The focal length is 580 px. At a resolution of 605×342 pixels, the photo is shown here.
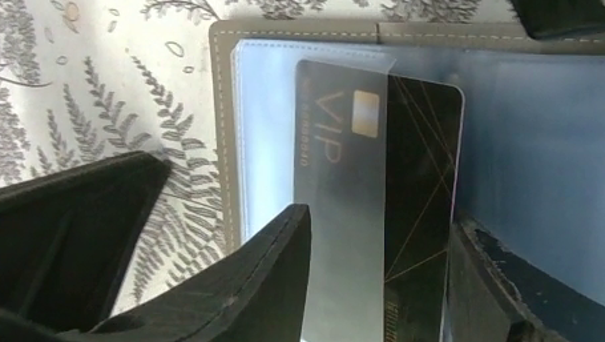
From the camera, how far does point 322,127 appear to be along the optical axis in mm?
153

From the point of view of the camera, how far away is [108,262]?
7.90 inches

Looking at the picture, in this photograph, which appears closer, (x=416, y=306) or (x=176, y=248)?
(x=416, y=306)

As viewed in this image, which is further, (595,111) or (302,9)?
(302,9)

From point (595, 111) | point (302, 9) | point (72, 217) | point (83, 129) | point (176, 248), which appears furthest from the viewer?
point (83, 129)

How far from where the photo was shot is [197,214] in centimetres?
21.4

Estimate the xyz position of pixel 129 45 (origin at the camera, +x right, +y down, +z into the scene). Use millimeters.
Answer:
(-62, -46, 217)

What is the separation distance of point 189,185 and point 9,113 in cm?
11.5

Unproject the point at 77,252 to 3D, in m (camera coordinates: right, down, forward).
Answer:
(-0.070, 0.026, 0.194)

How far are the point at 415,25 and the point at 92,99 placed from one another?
143mm

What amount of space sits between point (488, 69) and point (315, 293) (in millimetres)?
80

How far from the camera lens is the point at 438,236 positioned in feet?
0.453

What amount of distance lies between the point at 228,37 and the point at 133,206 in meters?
0.067

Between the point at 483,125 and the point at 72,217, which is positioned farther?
the point at 72,217

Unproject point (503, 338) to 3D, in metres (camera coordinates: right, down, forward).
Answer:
(0.026, 0.022, 0.073)

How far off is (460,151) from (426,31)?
33 millimetres

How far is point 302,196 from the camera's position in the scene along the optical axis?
0.541 ft

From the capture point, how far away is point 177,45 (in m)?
0.202

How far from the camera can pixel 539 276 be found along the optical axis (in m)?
0.093

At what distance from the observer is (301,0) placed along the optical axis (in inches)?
6.60

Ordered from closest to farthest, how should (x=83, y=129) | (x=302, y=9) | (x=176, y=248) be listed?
(x=302, y=9) < (x=176, y=248) < (x=83, y=129)

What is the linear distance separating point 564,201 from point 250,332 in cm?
8.1

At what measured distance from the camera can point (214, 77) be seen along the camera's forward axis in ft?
0.639
